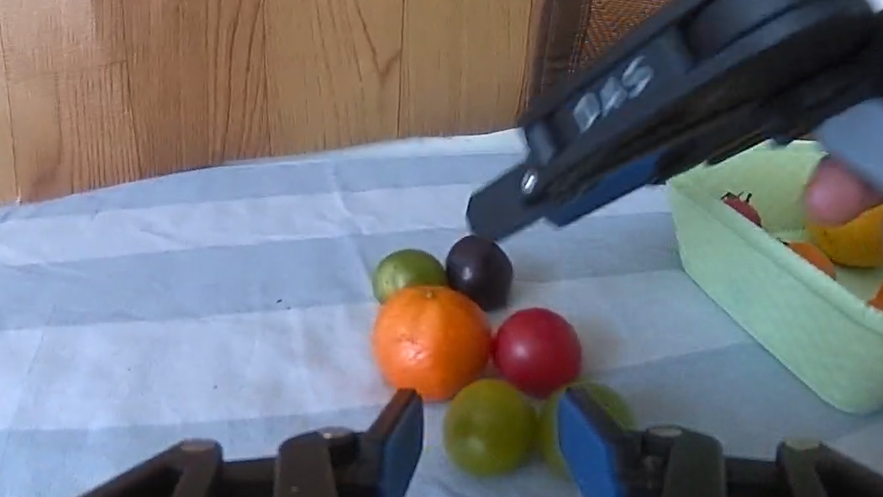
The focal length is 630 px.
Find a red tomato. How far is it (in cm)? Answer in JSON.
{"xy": [537, 349], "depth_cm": 19.7}
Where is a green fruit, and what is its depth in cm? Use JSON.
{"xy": [491, 421], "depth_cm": 16.6}
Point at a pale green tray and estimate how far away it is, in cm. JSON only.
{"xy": [859, 356], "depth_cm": 18.7}
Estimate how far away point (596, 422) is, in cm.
11.8
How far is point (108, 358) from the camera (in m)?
0.196
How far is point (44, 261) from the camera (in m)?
0.249
